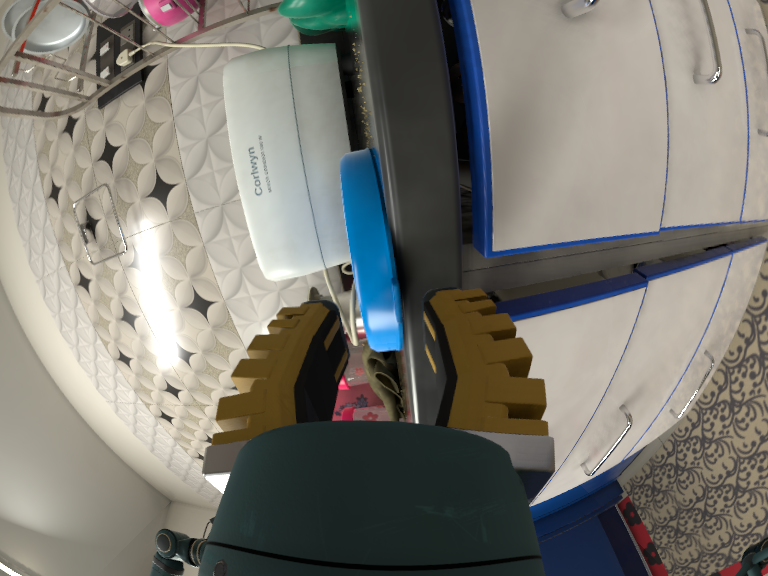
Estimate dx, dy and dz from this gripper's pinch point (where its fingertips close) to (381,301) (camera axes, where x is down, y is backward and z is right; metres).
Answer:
(-0.015, -0.024, -0.001)

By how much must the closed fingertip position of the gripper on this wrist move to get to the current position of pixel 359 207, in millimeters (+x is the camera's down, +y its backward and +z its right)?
(-59, -17, -11)

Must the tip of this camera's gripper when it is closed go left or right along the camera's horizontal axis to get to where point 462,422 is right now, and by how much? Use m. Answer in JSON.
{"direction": "right", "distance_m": 0.018}

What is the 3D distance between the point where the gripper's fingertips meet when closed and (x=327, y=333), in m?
0.024

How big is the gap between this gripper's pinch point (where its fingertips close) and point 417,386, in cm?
7.8

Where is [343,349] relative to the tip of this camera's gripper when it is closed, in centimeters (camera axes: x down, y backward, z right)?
(0.5, -0.5, -1.7)

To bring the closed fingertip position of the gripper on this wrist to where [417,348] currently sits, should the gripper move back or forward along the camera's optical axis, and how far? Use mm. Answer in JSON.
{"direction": "forward", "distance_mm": 47}

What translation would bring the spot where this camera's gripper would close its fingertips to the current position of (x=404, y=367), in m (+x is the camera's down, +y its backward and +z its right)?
(0.032, -0.074, 0.014)

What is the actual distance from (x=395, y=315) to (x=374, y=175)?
0.234 feet

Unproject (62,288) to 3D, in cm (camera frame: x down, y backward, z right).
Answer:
(0.2, -54.6, -109.4)

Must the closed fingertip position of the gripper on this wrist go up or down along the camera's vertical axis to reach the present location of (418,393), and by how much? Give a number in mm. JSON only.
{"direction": "down", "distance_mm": 48}

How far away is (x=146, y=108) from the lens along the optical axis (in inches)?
15.82

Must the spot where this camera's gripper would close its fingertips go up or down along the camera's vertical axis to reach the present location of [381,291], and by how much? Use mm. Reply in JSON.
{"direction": "up", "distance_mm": 20}

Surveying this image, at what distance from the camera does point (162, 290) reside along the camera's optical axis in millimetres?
606

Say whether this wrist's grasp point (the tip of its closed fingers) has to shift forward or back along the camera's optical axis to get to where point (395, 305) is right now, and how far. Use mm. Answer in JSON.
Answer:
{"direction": "forward", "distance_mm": 18}

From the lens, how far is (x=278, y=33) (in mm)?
387

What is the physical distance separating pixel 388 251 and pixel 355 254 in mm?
15

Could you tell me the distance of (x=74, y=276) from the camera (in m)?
0.539

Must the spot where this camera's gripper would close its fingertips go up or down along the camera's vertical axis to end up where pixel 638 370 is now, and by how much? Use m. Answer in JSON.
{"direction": "down", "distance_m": 0.070}
